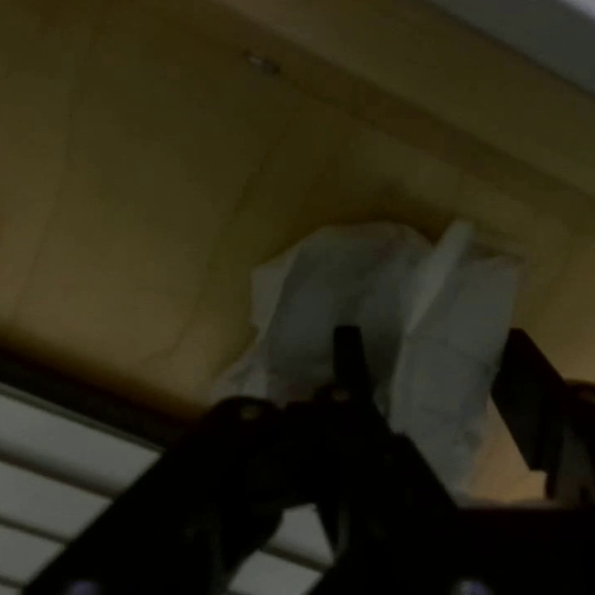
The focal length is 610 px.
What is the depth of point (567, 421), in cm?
11.9
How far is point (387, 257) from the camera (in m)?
0.161
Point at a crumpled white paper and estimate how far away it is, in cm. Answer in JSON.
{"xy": [354, 276], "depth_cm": 16.2}
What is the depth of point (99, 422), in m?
0.171
